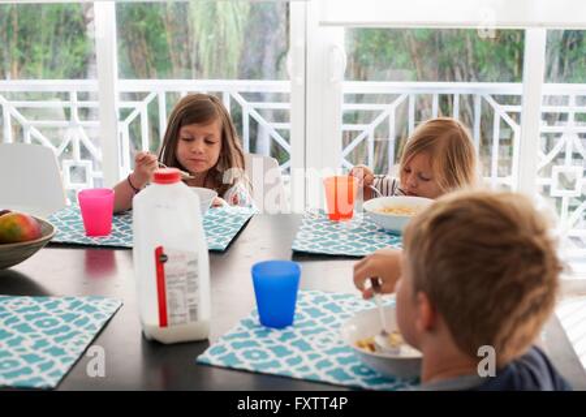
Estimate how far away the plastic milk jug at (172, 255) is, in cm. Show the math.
Edge pixels: (162, 169), (179, 342)
Physical size ≈ 21.9 cm
Apparent size = √((179 − 162)² + (342 − 169)²) = 174 px
Focal length ≈ 780 px
Distance from the camera = focal length × physical size / apparent size = 780 × 21.9 / 174 = 98.2 cm
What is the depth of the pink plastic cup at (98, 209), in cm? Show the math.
Edge pixels: (96, 188), (96, 237)
Physical size ≈ 9.1 cm
Apparent size = 237 − 188 = 49 px
Distance from the camera = focal length × physical size / apparent size = 780 × 9.1 / 49 = 144.9 cm
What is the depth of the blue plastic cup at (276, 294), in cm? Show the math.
Edge pixels: (276, 260), (276, 328)
Physical size ≈ 9.0 cm
Apparent size = 328 − 260 = 68 px
Distance from the camera = focal length × physical size / apparent size = 780 × 9.0 / 68 = 103.2 cm
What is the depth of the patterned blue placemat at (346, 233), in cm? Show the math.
Edge pixels: (296, 231), (400, 237)
Physical size ≈ 19.4 cm
Apparent size = √((400 − 296)² + (237 − 231)²) = 104 px
Distance from the camera = focal length × physical size / apparent size = 780 × 19.4 / 104 = 145.5 cm
